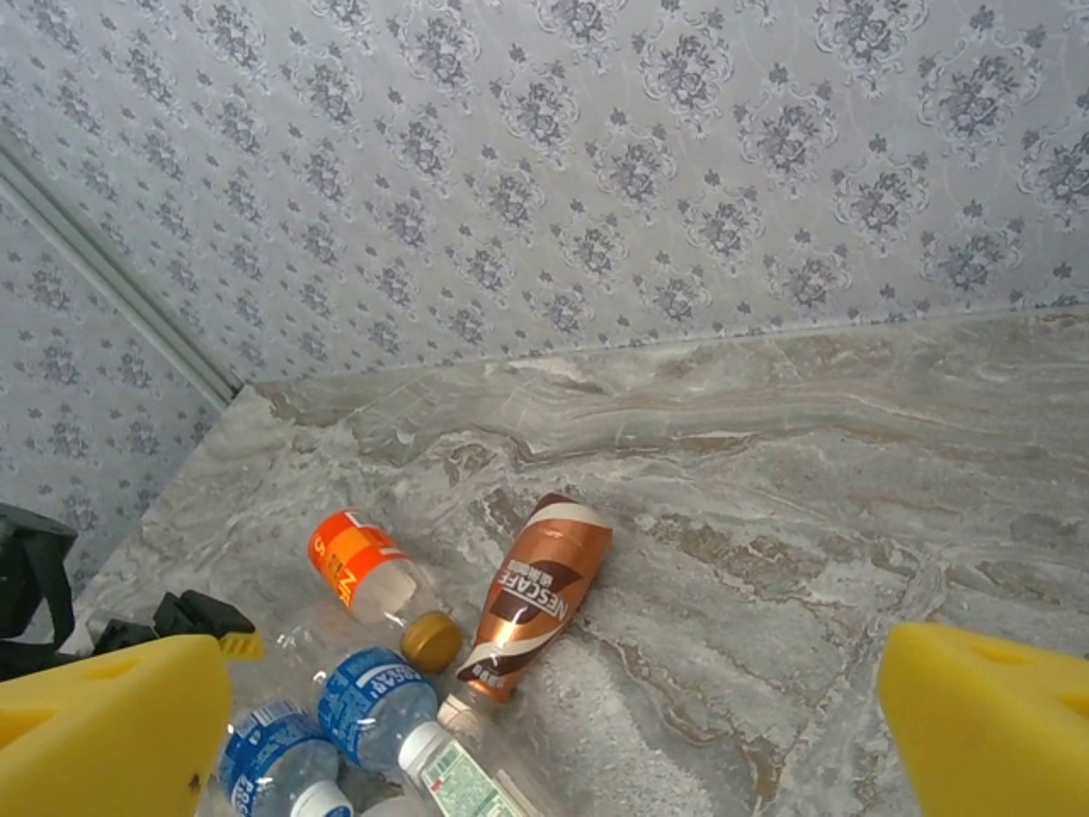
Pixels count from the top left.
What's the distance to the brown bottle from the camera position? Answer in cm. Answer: 42.9 cm
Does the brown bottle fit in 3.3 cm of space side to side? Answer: Nope
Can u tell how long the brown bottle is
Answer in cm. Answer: 13.8 cm
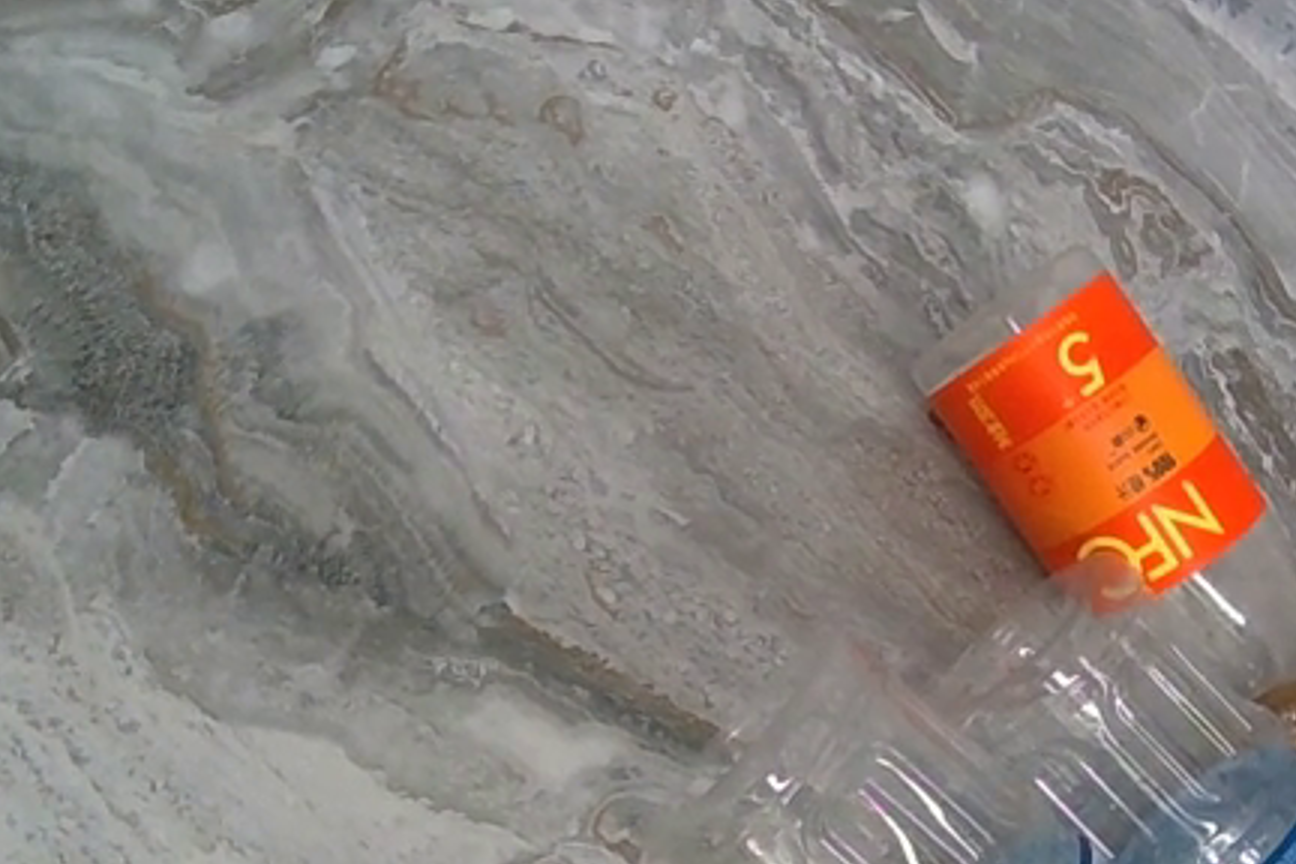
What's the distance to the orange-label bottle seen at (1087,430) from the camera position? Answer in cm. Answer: 29.5 cm
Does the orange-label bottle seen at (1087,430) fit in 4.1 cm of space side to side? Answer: Nope
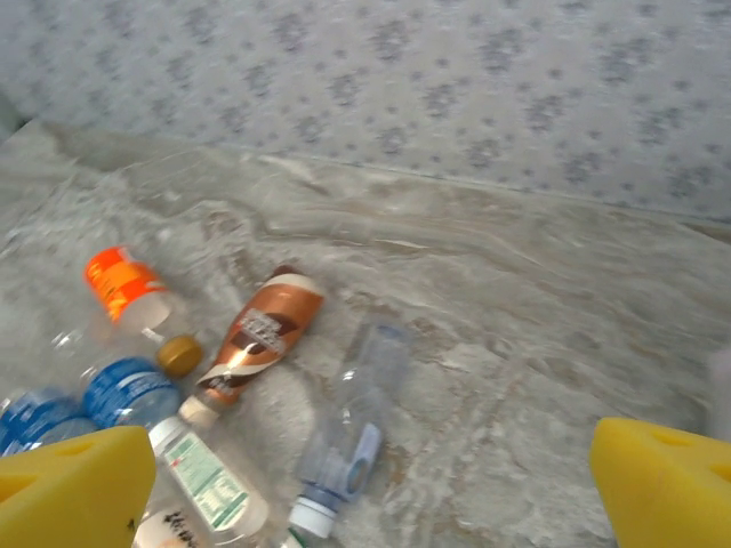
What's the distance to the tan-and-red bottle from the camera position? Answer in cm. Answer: 40.8 cm
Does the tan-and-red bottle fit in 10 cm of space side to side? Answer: Yep
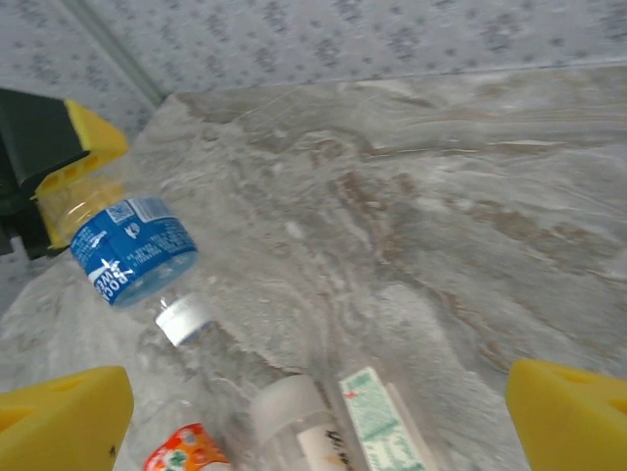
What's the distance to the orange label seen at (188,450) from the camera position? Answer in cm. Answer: 29.7 cm
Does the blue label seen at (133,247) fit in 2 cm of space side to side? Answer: Nope
